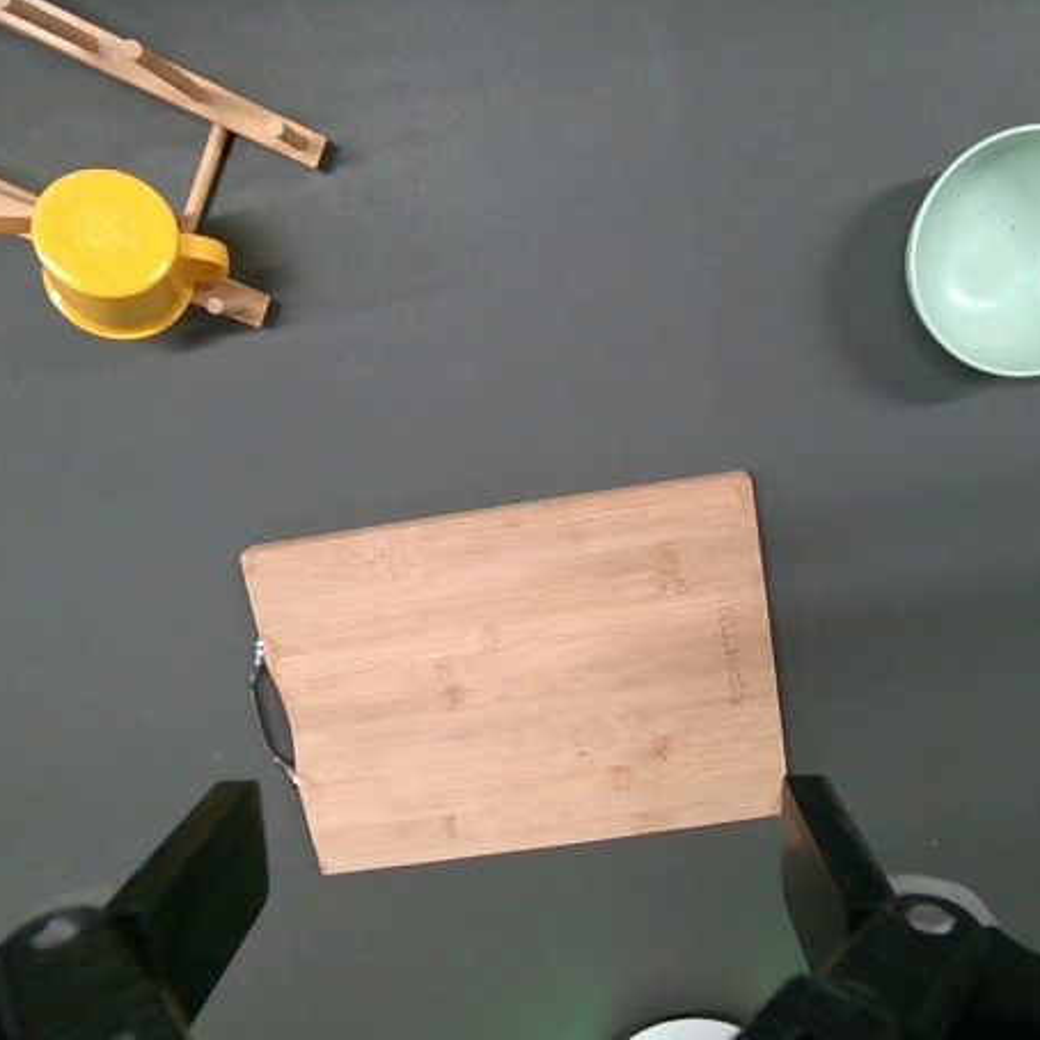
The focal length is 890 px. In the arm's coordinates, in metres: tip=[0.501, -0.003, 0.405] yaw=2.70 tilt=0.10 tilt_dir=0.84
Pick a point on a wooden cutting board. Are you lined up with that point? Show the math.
Wooden cutting board: pixel (532, 674)
Going straight down, the gripper lands at: (584, 477)
Offset right in the picture ~ -0.035 m
Offset up in the picture ~ -0.128 m
Picture right, in the arm's axes = (cos(yaw), sin(yaw)) = (cos(2.70), sin(2.70)) = (-0.904, 0.427)
Picture up, in the arm's axes = (-sin(yaw), cos(yaw)) = (-0.427, -0.904)
Move = offset right * picture right + offset up * picture up = -0.035 * (-0.904, 0.427) + (-0.128) * (-0.427, -0.904) = (0.086, 0.101) m
Target = tip + move = (0.501, -0.003) + (0.086, 0.101) = (0.587, 0.098) m
Distance to move = sqrt(0.086**2 + 0.101**2) = 0.133 m
Lined up (within 0.02 m)? 0.133 >= 0.02, so no
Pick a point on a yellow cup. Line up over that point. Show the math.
Yellow cup: pixel (120, 266)
Going straight down, the gripper lands at: (584, 477)
Offset right in the picture ~ -0.229 m
Offset up in the picture ~ 0.129 m
Picture right, in the arm's axes = (cos(yaw), sin(yaw)) = (cos(2.70), sin(2.70)) = (-0.904, 0.427)
Picture up, in the arm's axes = (-sin(yaw), cos(yaw)) = (-0.427, -0.904)
Move = offset right * picture right + offset up * picture up = -0.229 * (-0.904, 0.427) + 0.129 * (-0.427, -0.904) = (0.152, -0.214) m
Target = tip + move = (0.501, -0.003) + (0.152, -0.214) = (0.653, -0.217) m
Distance to move = sqrt(0.152**2 + (-0.214)**2) = 0.262 m
Lined up before the move (within 0.02 m)? 0.262 >= 0.02, so no
